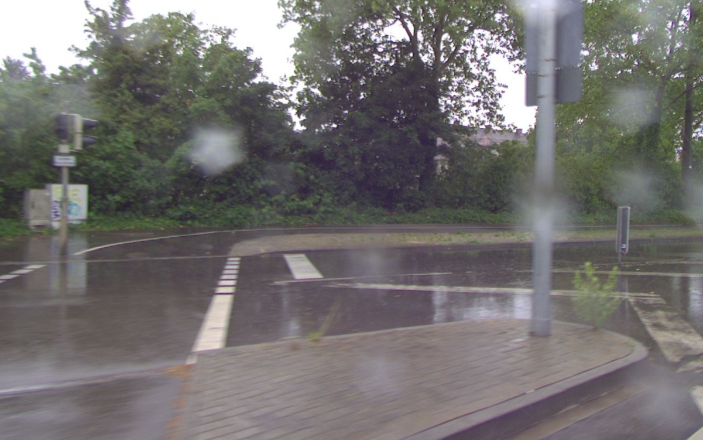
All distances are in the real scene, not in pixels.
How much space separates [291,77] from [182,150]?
20.9 ft

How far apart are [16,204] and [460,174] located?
16.5 meters

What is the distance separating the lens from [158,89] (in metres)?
22.4

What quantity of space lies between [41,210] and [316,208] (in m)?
9.33

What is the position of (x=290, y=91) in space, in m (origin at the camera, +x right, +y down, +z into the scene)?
(-2.71, -5.49, 25.63)

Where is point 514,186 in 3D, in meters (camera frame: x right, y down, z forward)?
(7.29, -1.44, 25.74)

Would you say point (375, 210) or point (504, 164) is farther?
point (504, 164)

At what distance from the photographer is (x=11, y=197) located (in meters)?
17.6

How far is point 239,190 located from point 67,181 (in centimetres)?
569

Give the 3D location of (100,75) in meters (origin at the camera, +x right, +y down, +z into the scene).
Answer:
(-9.91, -5.50, 22.90)

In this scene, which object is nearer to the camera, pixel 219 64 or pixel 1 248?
pixel 1 248

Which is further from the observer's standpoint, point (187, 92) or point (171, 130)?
point (171, 130)

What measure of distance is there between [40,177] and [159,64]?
19.4ft

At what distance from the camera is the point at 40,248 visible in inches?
696

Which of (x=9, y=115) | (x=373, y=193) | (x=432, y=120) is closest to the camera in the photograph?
(x=9, y=115)

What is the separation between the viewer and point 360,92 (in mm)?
24897

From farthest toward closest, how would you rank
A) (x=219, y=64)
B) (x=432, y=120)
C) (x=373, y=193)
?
(x=373, y=193), (x=432, y=120), (x=219, y=64)

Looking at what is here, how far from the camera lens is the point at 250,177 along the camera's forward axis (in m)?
21.8

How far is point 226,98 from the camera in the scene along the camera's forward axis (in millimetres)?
21048

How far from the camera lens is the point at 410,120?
2379 centimetres

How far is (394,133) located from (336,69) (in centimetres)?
327

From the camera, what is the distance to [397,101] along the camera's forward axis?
2237cm

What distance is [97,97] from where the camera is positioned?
63.4 ft
